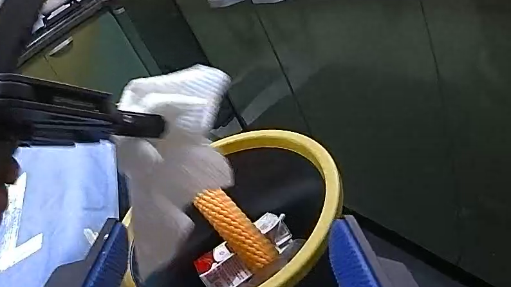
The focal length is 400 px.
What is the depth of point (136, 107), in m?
0.311
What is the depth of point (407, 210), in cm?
78.7
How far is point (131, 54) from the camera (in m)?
1.925
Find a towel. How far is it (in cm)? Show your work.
Location: (177, 130)
Endpoints: (124, 175), (231, 171)
Apparent size = sqrt((231 - 124)**2 + (175 - 171)**2) = 107 px
True size ~ 8.4 cm
Distance from the camera = focal length * true size / apparent size = 400 * 8.4 / 107 = 31.4 cm
